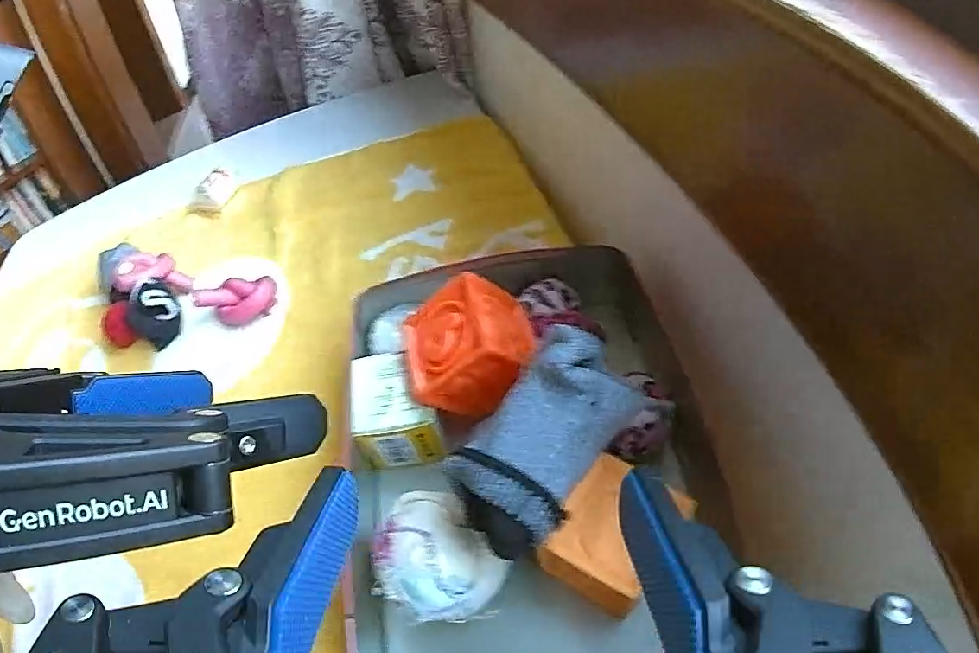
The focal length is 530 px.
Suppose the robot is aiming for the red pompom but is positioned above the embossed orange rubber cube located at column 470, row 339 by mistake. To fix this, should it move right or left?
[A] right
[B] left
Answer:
B
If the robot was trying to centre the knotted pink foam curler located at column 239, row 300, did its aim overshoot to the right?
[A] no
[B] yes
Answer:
B
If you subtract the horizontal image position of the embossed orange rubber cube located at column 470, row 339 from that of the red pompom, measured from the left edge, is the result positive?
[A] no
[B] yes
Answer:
A
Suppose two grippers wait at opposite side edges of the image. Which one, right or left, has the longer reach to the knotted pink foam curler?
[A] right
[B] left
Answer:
A
